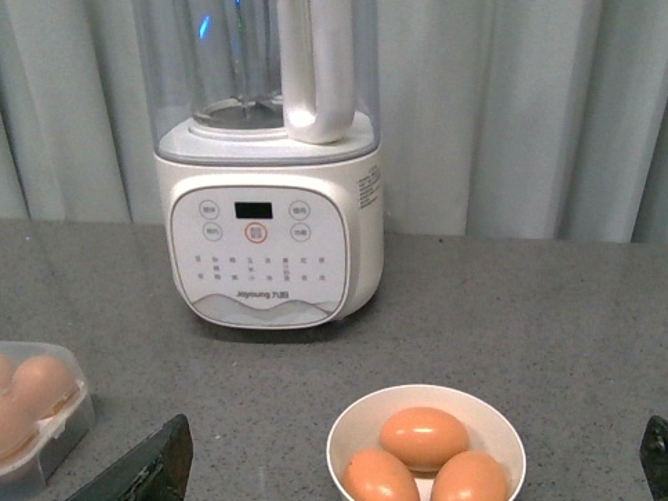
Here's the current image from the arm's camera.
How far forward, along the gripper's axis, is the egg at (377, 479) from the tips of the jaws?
About 14.7 centimetres.

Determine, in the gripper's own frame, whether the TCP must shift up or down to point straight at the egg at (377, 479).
Down.

